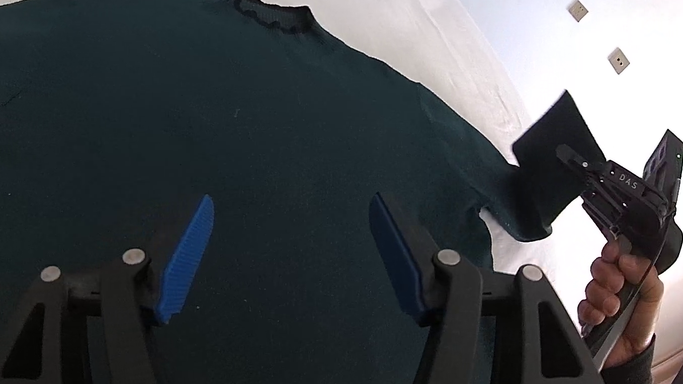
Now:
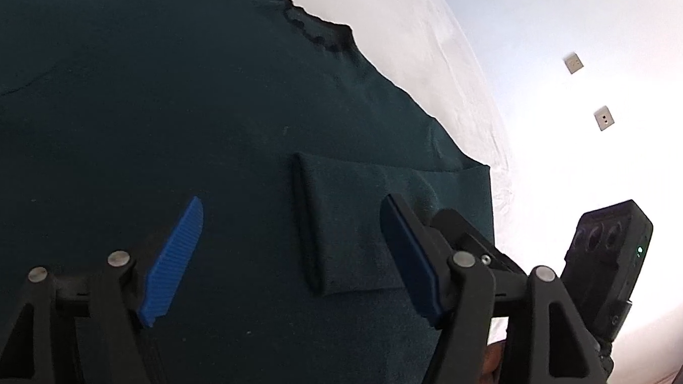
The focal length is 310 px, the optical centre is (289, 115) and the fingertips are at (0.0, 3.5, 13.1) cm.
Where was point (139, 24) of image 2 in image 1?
[89, 41]
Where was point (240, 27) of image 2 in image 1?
[187, 26]
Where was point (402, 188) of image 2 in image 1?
[392, 161]
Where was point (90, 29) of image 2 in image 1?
[48, 52]
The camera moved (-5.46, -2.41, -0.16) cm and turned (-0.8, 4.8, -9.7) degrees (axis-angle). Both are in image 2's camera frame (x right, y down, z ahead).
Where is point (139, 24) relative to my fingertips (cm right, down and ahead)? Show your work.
Same point in image 1: (89, 41)
Lens distortion: too large to triangulate
Depth ≈ 18.5 cm
Right of the camera ≈ -10.2 cm
Down from the camera ≈ -6.2 cm
From the fingertips = (right, down, depth) − fingertips = (-10.2, -6.2, 18.5) − (0.0, 3.5, 13.1) = (-10.2, -9.7, 5.4) cm
Is that point where the fingertips would close? no
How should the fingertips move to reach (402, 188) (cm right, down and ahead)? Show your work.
Same point in image 1: (392, 161)
Lens distortion: too large to triangulate
Depth ≈ 27.4 cm
Right of the camera ≈ 10.6 cm
Down from the camera ≈ 6.9 cm
From the fingertips = (right, down, depth) − fingertips = (10.6, 6.9, 27.4) − (0.0, 3.5, 13.1) = (10.6, 3.4, 14.3) cm
Is that point where the fingertips would close? no
